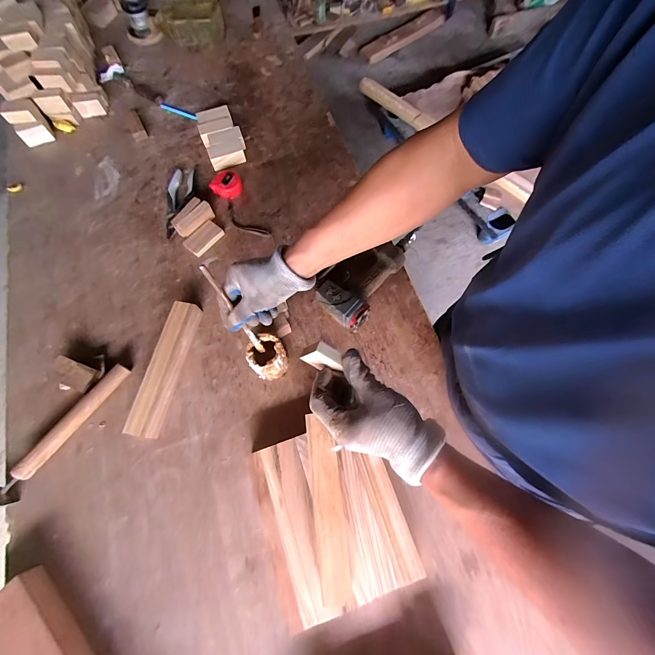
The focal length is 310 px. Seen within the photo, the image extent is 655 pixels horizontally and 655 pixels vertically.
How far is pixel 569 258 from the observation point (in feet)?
0.664

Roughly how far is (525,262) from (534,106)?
0.407 ft

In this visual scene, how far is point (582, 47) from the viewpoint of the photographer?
0.667ft

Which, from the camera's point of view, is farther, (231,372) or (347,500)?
(231,372)

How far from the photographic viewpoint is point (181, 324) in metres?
0.598

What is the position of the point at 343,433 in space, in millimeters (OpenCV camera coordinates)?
(18, 118, 346)

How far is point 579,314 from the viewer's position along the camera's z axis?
20.3cm

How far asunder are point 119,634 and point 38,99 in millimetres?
1118

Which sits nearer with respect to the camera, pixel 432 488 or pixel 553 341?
pixel 553 341

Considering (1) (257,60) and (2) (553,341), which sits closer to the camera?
(2) (553,341)

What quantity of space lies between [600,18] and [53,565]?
34.36 inches

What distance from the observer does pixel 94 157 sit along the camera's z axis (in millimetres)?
779

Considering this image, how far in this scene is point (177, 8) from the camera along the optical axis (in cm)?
86.6

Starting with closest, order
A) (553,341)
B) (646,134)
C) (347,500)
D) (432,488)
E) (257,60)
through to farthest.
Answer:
(646,134), (553,341), (432,488), (347,500), (257,60)

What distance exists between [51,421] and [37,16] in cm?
100.7

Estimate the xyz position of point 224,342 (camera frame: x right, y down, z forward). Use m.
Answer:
(-0.205, 0.030, 0.624)

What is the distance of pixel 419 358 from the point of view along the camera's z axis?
60.8cm

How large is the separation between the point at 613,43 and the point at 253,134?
31.41 inches

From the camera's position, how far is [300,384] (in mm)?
601

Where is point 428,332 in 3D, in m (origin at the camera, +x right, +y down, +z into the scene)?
(0.203, 0.011, 0.625)

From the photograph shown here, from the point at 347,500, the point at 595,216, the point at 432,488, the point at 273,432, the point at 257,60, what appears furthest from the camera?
the point at 257,60

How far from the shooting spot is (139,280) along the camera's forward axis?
667mm

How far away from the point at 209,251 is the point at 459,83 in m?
1.750
